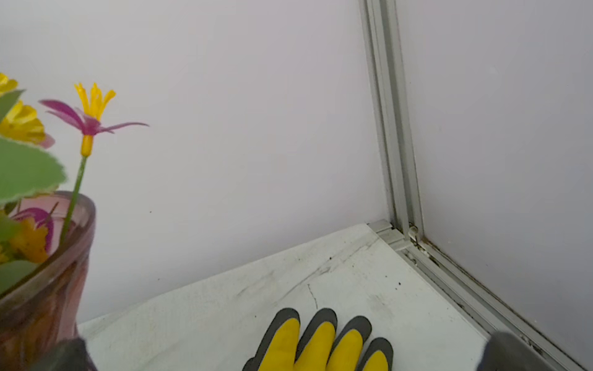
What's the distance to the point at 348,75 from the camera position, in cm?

50.6 centimeters

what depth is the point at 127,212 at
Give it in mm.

472 millimeters

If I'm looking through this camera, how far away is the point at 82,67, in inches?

16.2 inches

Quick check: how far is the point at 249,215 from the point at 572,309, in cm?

32.7 centimeters

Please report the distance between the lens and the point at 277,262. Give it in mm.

502 millimeters

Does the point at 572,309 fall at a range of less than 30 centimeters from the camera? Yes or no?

no

